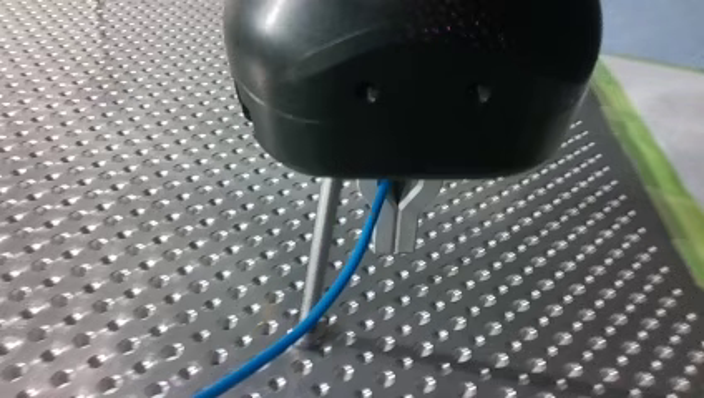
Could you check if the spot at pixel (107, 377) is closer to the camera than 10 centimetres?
Nope.
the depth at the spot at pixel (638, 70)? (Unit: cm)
66.2
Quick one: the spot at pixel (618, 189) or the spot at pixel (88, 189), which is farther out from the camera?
spot at pixel (618, 189)
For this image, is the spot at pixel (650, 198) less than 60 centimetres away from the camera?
Yep.
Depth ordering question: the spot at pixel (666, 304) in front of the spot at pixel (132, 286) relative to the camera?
Nope.
